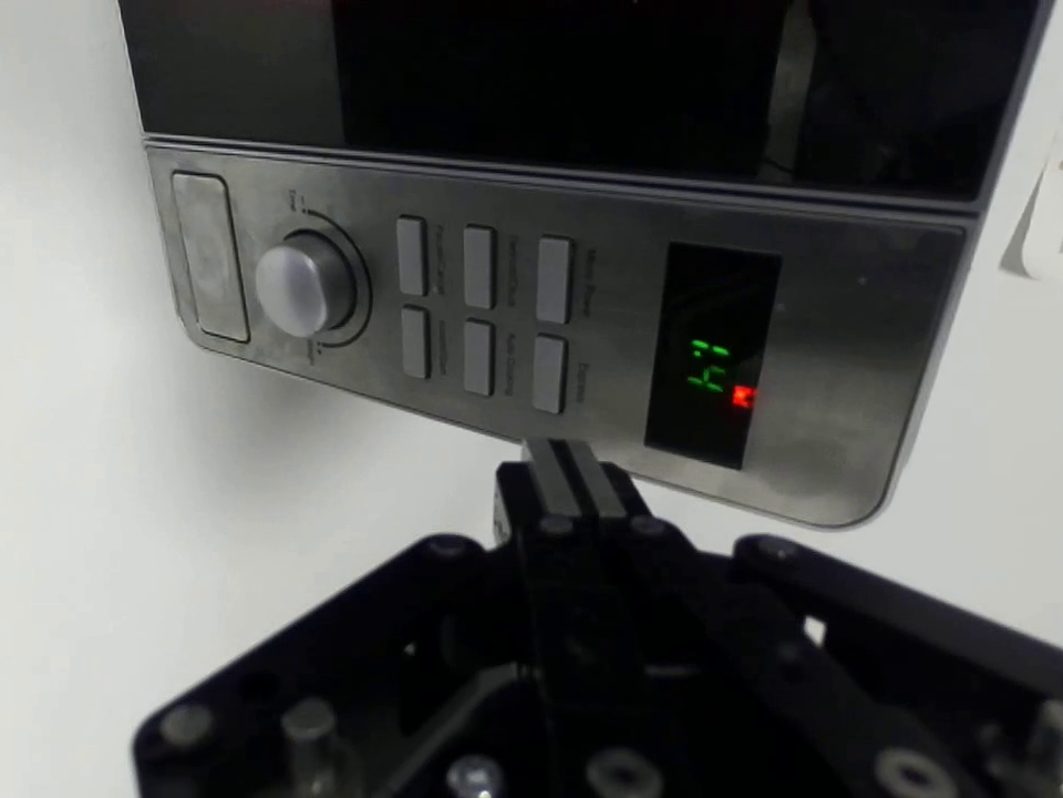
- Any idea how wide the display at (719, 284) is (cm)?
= 2.2
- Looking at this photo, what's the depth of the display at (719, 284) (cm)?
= 17.3
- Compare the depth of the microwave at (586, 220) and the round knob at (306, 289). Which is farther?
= round knob
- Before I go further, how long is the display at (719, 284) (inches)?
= 1.9
